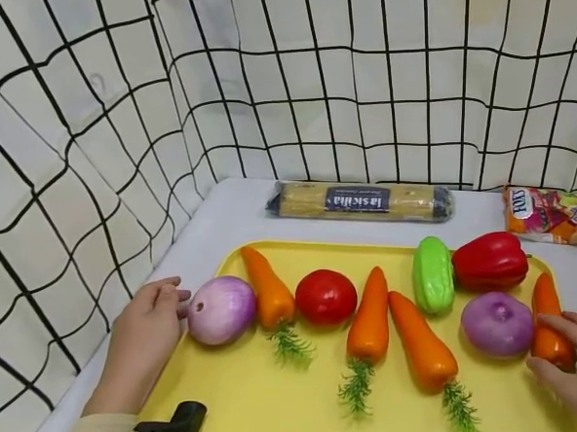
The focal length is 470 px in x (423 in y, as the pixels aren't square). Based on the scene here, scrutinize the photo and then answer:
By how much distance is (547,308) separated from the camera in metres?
0.506

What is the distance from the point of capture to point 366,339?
0.513 m

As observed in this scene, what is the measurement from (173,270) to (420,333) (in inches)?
13.04

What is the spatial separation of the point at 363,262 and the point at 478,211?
7.64 inches

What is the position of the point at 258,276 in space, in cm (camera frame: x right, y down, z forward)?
(-3.2, 7.9, 60.9)

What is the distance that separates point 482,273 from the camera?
21.45 inches

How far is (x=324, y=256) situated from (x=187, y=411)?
0.776 ft

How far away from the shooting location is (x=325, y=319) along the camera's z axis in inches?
21.74

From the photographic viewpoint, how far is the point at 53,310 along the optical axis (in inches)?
20.65

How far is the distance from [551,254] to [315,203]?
0.347m

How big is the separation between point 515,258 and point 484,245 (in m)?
0.043

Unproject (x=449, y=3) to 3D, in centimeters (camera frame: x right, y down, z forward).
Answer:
(18.9, -29.0, 53.5)

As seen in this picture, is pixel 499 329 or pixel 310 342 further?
pixel 310 342

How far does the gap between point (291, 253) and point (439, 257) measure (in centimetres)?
19.5

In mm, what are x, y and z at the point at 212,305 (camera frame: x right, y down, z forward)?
(-74, 102, 548)

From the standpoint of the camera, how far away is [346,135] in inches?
28.47

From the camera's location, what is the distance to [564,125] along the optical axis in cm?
60.3

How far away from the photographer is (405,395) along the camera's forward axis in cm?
48.9

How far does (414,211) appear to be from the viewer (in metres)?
0.665
